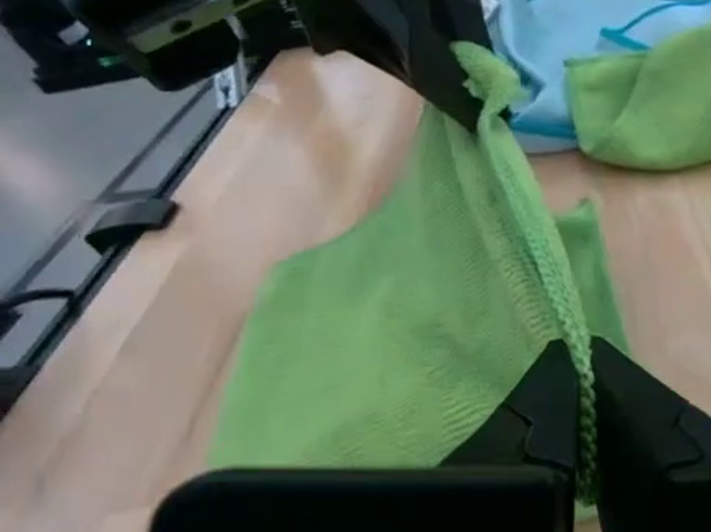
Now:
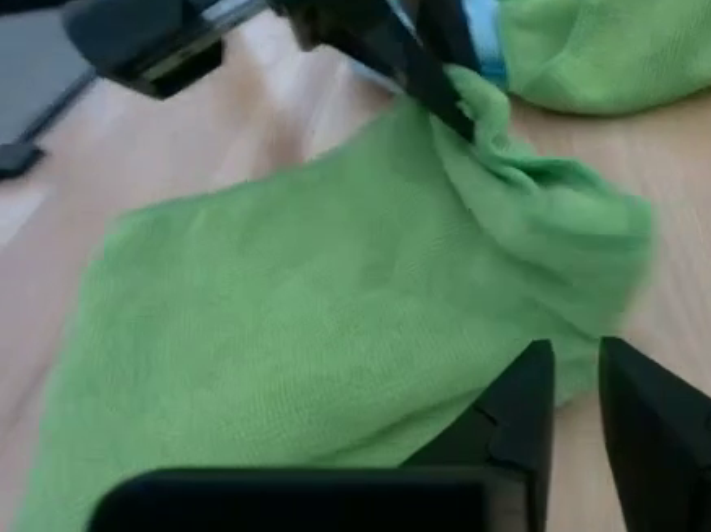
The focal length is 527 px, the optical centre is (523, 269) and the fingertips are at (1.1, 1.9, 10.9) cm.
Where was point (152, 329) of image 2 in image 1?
[287, 366]
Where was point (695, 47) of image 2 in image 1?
out of view
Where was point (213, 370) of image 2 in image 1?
[329, 399]
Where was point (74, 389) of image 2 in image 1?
[232, 421]
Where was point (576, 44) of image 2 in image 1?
[637, 104]
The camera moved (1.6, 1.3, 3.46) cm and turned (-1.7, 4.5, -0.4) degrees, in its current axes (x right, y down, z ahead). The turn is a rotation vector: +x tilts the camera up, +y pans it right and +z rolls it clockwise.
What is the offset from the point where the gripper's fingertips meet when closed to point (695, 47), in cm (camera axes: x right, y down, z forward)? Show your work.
In image 1: out of view, so can't triangulate
Depth ≈ 25.3 cm
Right of the camera = (x − centre x) × depth / focal length = (695 − 523) × 25.3 / 527 = 8.3 cm
Down from the camera = (y − centre y) × depth / focal length = (47 − 269) × 25.3 / 527 = -10.7 cm
Offset = (right, down, depth) − fingertips = (8.3, -10.7, 25.3) − (1.1, 1.9, 10.9) = (7.2, -12.6, 14.4) cm
Between the fingers? no
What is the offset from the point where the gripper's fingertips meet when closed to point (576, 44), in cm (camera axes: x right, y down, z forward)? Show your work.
In image 1: (637, 104)
Lens distortion: small
With the camera's turn undone = (637, 104) rotated by (1.7, -4.5, 0.4) degrees = (596, 90)
Shift in y = 90 − 44 = 46 px
Pixels from centre = 90 − 269 = -179 px
Depth = (focal length × move down − pixels from centre × move ahead) / shift = (527 × 1.3 − (-179) × 3.46) / 46 = (685.1 − (-619.34)) / 46 = 1304.44 / 46 = 28.4 cm
Right of the camera = (x − centre x) × depth / focal length = (576 − 523) × 28.4 / 527 = 2.9 cm
Down from the camera = (y − centre y) × depth / focal length = (44 − 269) × 28.4 / 527 = -12.1 cm
Offset = (right, down, depth) − fingertips = (2.9, -12.1, 28.4) − (1.1, 1.9, 10.9) = (1.8, -14.0, 17.5) cm
Between the fingers? no
